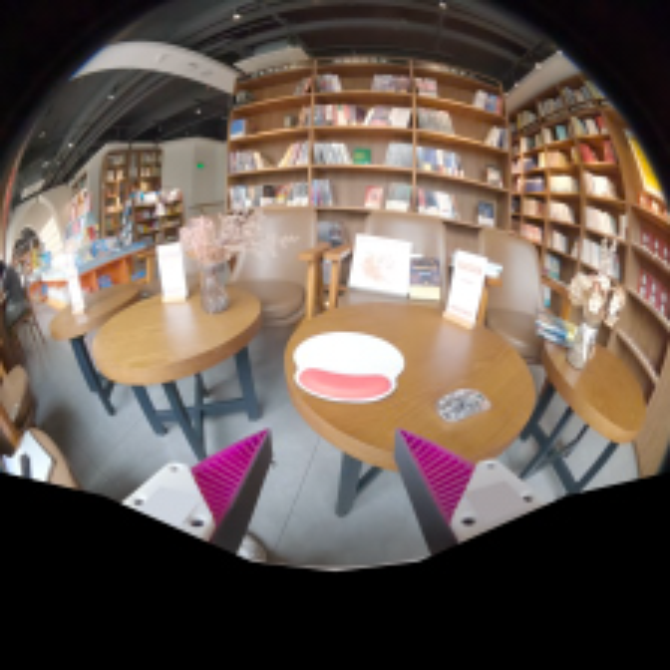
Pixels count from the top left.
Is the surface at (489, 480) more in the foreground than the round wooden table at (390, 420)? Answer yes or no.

Yes.

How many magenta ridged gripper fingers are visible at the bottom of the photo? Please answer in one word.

Two

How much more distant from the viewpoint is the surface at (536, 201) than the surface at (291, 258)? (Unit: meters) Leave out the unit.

1.03

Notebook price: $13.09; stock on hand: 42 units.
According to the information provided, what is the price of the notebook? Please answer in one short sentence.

The price of the notebook is $13.09.

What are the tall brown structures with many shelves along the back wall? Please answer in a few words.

Bookshelves

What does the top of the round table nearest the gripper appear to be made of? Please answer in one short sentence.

It appears to be made of wood.

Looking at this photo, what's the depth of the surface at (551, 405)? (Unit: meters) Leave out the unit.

1.09

